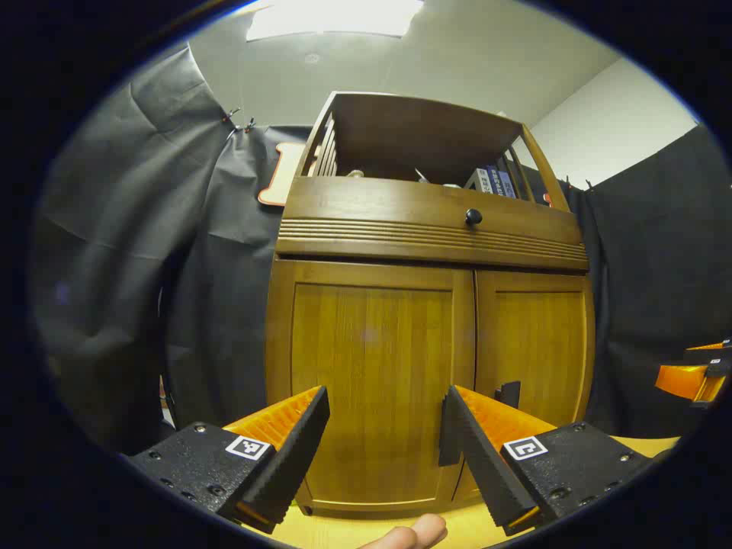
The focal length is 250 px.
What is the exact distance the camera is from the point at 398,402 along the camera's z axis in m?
0.259

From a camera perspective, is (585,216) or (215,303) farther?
(585,216)

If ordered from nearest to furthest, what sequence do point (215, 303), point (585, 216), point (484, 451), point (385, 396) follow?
1. point (484, 451)
2. point (385, 396)
3. point (215, 303)
4. point (585, 216)

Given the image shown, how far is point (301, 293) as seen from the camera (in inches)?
11.32

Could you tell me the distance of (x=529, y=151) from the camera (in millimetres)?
450

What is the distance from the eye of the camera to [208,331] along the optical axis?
0.555 metres

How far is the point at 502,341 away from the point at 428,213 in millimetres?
230

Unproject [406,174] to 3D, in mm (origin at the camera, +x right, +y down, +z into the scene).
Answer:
(123, -367, 722)

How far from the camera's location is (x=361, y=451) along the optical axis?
23.8cm

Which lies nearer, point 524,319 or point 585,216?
point 524,319

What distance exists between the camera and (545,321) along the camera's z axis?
0.292 meters

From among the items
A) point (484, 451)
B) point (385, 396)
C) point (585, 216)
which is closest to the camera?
point (484, 451)

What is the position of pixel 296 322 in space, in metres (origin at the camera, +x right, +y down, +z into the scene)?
(-0.083, 0.064, 0.278)

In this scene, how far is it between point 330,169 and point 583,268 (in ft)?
2.214

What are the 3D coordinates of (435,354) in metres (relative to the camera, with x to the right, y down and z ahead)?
(0.084, 0.113, 0.278)

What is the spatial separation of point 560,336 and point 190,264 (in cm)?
82.8

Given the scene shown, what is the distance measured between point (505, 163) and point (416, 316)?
646 mm

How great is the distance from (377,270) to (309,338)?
125mm

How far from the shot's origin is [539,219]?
0.338m

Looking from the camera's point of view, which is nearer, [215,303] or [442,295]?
[442,295]

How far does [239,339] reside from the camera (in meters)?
0.599

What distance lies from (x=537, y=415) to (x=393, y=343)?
0.930 ft

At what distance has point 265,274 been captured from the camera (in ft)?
2.200
